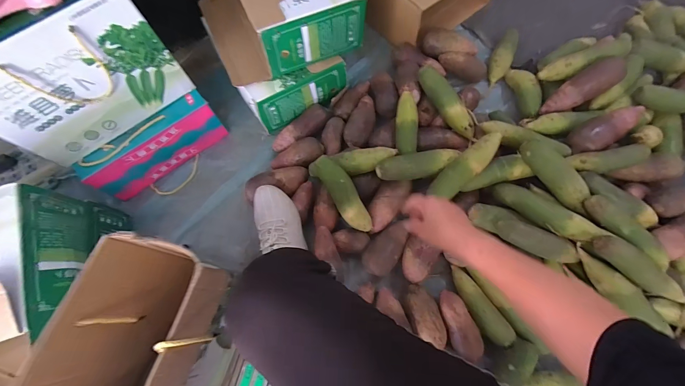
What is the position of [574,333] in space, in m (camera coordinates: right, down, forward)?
(0.208, 0.126, 0.268)

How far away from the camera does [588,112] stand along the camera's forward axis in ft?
2.485

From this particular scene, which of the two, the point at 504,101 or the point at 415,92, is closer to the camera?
the point at 415,92

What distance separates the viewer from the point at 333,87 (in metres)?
0.828

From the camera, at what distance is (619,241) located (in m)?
0.558

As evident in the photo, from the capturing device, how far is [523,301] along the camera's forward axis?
1.016ft

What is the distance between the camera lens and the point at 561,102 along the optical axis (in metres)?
0.767

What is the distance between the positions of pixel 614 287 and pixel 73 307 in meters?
0.880

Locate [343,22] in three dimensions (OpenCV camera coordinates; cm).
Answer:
(0.2, -40.6, 70.9)

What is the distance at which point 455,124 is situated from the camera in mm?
761

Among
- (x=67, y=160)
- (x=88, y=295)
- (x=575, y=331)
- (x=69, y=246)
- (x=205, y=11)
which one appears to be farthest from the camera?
(x=205, y=11)

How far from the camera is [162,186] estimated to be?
2.695ft

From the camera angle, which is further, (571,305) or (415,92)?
(415,92)

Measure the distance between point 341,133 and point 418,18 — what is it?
1.227 feet

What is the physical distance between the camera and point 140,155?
0.738 metres

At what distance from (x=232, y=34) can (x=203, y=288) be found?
28.83 inches

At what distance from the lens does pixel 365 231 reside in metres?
0.704

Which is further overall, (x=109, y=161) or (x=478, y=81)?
(x=478, y=81)

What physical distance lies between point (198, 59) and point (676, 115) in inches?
53.09

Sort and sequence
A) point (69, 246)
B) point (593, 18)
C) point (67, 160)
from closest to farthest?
point (69, 246) → point (67, 160) → point (593, 18)

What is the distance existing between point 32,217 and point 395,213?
0.692m

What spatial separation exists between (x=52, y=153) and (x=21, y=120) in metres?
0.096

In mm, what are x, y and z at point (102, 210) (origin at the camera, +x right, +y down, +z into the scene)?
(-563, 41, 698)
